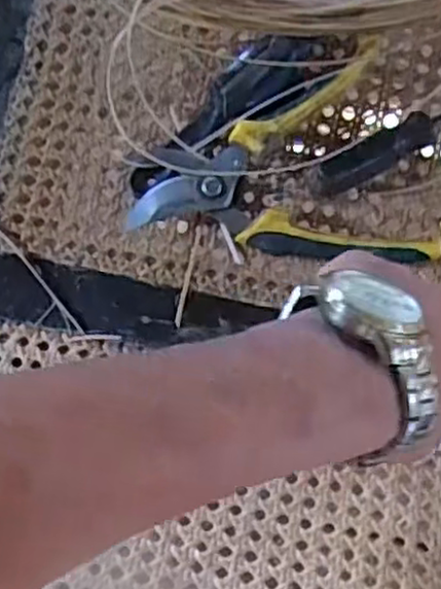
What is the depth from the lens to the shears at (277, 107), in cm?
45.7
